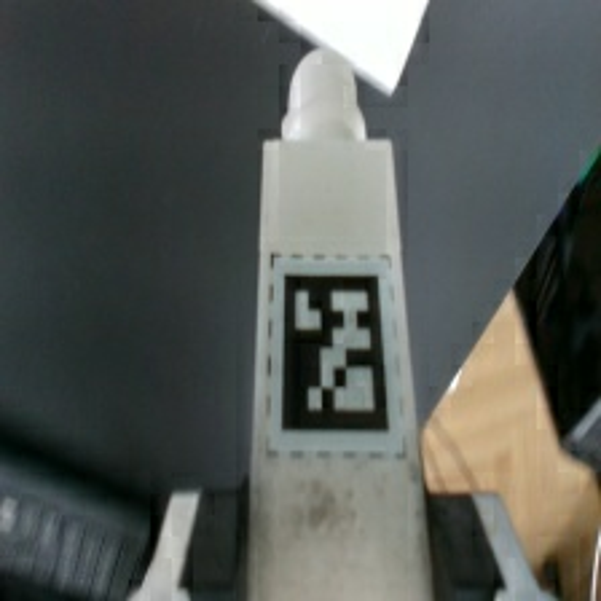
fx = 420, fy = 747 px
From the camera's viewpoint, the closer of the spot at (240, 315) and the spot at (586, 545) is the spot at (240, 315).
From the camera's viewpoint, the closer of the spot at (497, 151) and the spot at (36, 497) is the spot at (497, 151).
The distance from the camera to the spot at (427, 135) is 27.6 cm.
